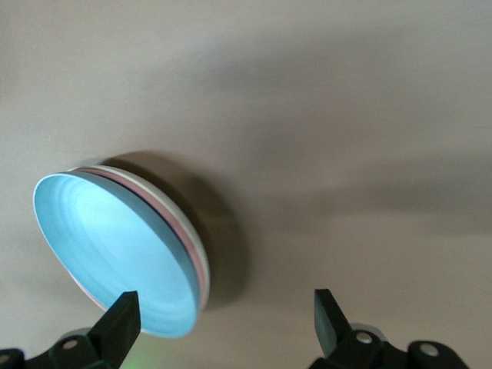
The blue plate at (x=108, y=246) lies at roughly 33.2 cm from the camera.
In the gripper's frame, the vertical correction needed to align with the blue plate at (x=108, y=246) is 2.8 cm down.
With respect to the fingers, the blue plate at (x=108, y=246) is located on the left.
